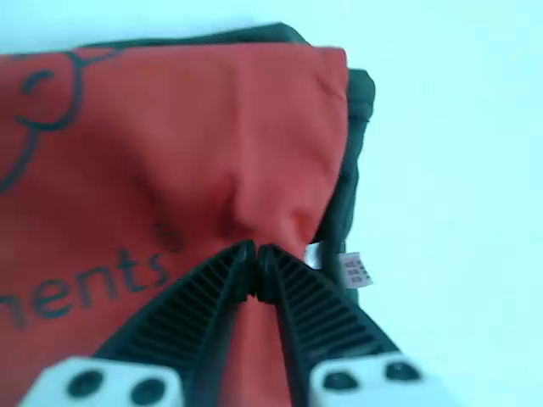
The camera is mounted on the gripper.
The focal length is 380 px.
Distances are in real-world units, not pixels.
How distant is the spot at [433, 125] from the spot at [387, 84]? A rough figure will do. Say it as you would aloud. Four centimetres.
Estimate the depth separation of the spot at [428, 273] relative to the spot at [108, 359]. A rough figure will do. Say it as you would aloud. Fourteen centimetres.
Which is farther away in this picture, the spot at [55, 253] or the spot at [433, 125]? The spot at [433, 125].
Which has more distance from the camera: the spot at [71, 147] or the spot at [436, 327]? The spot at [436, 327].
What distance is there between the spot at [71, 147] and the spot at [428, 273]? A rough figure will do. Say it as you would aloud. Nineteen centimetres.
